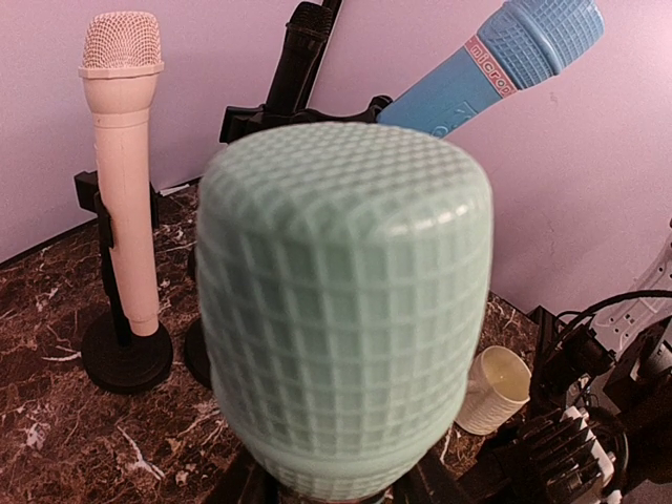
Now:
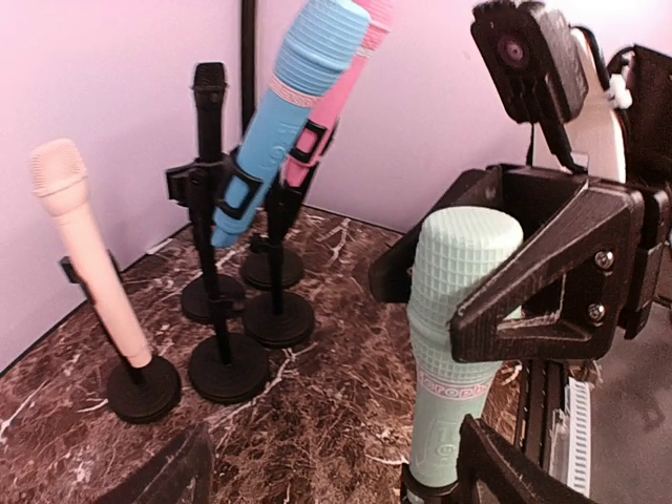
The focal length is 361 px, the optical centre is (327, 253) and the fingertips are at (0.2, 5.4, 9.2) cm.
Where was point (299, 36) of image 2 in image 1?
[540, 16]
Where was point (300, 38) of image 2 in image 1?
[540, 18]
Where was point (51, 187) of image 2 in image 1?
[110, 70]
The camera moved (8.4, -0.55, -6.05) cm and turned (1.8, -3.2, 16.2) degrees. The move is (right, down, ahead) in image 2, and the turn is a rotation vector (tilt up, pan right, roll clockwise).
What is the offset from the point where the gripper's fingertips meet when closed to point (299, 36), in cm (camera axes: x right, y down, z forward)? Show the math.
Same point in image 1: (540, 16)
Lens distortion: too large to triangulate
Estimated depth ≈ 17.9 cm
Right of the camera ≈ -1.6 cm
Down from the camera ≈ -12.3 cm
From the fingertips = (right, down, depth) - fingertips = (-1.6, -12.3, 17.9) - (0.2, 5.4, 9.2) = (-1.8, -17.7, 8.7) cm
Between the fingers? no
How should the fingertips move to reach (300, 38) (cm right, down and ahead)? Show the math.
Same point in image 1: (540, 18)
Lens distortion: too large to triangulate
Estimated depth ≈ 18.0 cm
Right of the camera ≈ -1.5 cm
Down from the camera ≈ -12.2 cm
From the fingertips = (right, down, depth) - fingertips = (-1.5, -12.2, 18.0) - (0.2, 5.4, 9.2) = (-1.7, -17.6, 8.8) cm
Between the fingers? no
